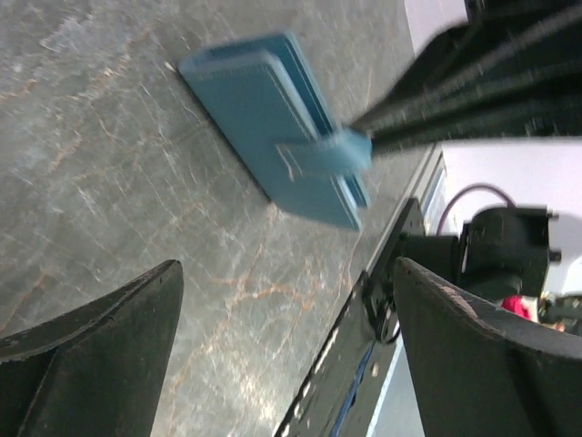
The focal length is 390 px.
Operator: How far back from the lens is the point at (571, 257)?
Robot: 33.1 centimeters.
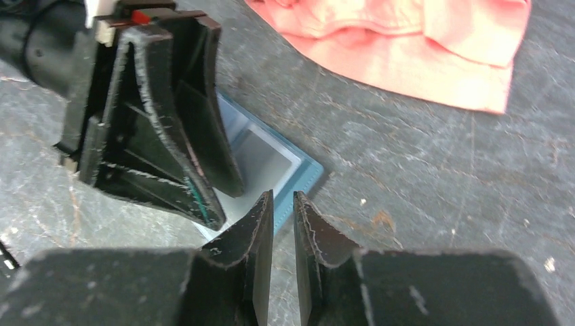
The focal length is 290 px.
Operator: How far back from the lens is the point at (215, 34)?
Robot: 18.1 centimeters.
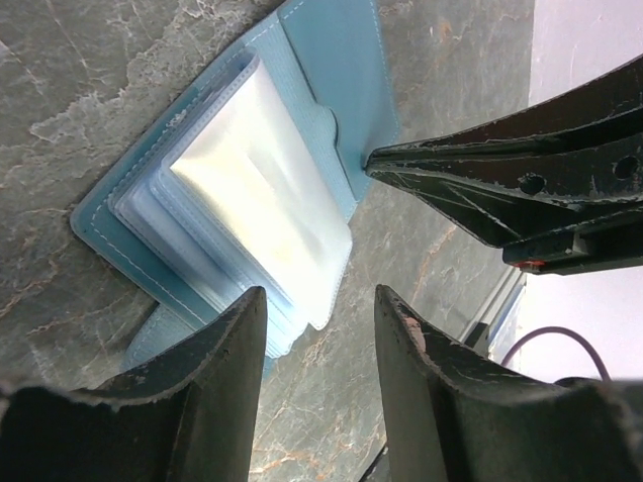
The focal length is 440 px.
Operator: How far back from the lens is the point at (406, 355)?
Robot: 8.8 centimeters.
